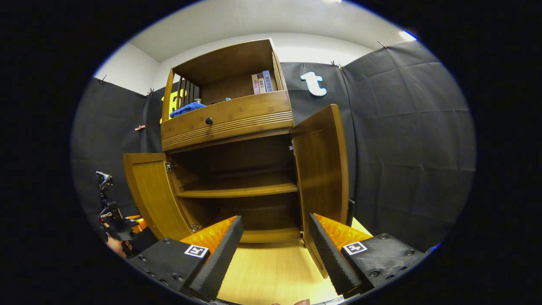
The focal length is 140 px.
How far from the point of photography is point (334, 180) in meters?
0.190

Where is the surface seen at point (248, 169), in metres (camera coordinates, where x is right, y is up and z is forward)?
(-0.146, -0.122, 0.855)

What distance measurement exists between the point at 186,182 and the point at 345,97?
55.00 inches

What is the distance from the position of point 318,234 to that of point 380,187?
104.4 centimetres

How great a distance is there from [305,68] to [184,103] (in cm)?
106.1

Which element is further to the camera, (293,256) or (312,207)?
(293,256)

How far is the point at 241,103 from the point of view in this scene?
17.70 inches

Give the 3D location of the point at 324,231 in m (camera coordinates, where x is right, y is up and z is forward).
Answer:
(0.047, -0.079, 0.096)

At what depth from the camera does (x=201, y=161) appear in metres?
0.802

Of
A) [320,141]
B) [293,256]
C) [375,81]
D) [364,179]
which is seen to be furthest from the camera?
[364,179]

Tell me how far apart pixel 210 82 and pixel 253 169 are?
0.784 meters

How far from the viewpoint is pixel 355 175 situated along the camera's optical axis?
3.346 ft

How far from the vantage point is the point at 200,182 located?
733 mm

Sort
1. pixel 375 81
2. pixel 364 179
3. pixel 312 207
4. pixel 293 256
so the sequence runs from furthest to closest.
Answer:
1. pixel 364 179
2. pixel 375 81
3. pixel 293 256
4. pixel 312 207

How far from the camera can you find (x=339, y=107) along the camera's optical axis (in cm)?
101.0

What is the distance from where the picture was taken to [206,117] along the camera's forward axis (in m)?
0.455

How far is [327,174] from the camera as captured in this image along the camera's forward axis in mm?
215

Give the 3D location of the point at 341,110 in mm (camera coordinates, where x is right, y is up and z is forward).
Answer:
(600, 409, 1010)

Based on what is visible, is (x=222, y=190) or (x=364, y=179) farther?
(x=364, y=179)

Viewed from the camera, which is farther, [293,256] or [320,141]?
[293,256]

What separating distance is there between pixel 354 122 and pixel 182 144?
1229 mm

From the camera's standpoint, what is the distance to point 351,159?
1016mm

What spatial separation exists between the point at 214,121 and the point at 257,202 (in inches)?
25.95
